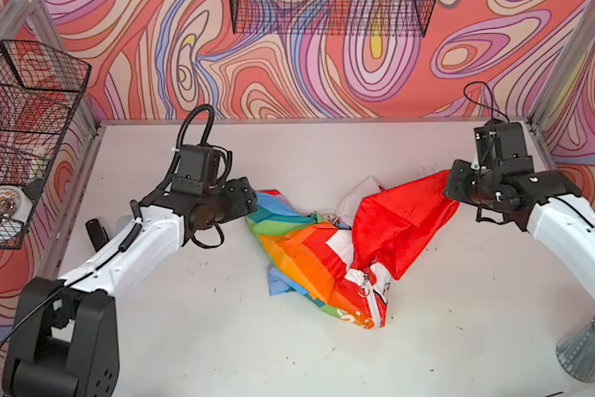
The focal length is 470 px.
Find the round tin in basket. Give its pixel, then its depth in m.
(2, 210), 0.717 m
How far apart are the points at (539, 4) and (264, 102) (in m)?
0.67
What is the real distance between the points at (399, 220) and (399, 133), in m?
0.38
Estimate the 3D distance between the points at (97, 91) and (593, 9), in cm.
116.4
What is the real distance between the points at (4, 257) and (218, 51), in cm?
62.0
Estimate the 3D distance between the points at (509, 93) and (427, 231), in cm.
57.0
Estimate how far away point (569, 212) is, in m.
0.55
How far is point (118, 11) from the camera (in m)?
1.02
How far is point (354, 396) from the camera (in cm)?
82.4
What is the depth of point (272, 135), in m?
1.26
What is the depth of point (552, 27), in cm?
106.0
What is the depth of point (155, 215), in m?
0.61
